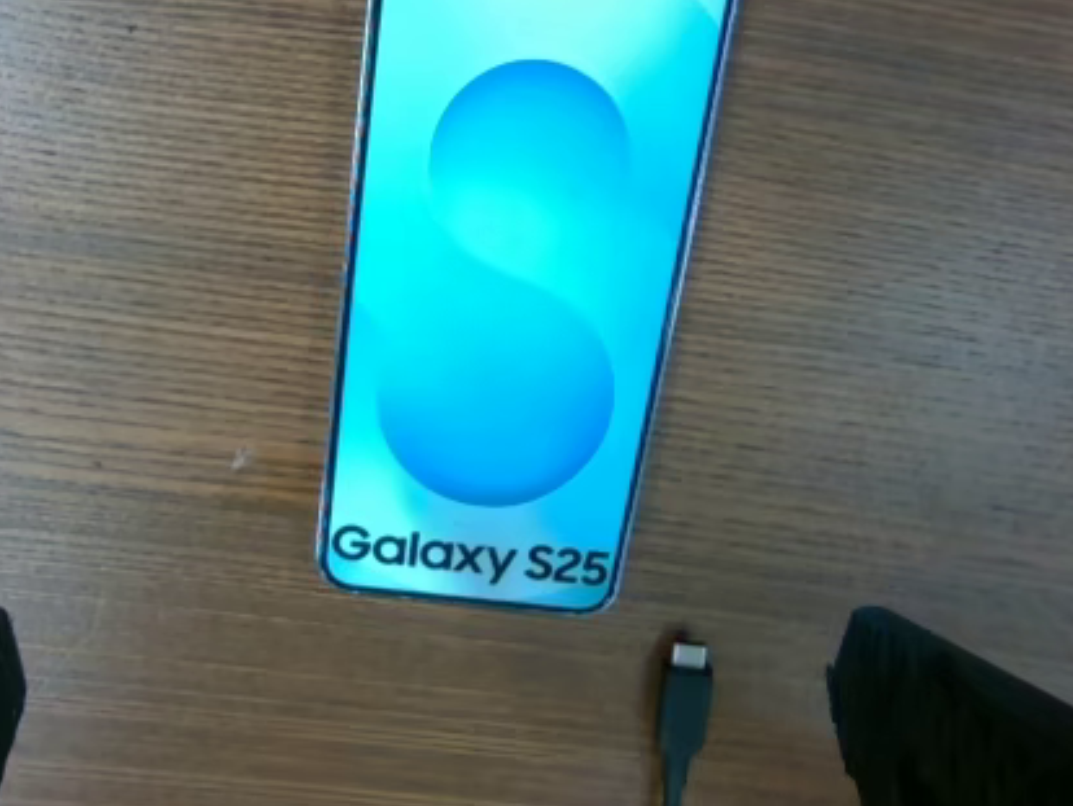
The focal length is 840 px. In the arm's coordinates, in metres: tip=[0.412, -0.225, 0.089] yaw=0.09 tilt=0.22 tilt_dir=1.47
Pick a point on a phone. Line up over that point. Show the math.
Phone: at (550, 22)
Where the gripper would land: (413, 414)
Error right in the image ≈ 0.026 m
Error up in the image ≈ 0.081 m
Image right, in the arm's axes = (cos(yaw), sin(yaw)) = (cos(0.09), sin(0.09)) = (0.996, 0.090)
Image up, in the arm's axes = (-sin(yaw), cos(yaw)) = (-0.090, 0.996)
Move = error right × image right + error up × image up = 0.026 × (0.996, 0.090) + 0.081 × (-0.090, 0.996) = (0.019, 0.083) m
New position = tip + move = (0.412, -0.225) + (0.019, 0.083) = (0.431, -0.142) m
Length of the move = √(0.019² + 0.083²) = 0.085 m
Already lined up (within 0.02 m)? 0.085 ≥ 0.02, so no
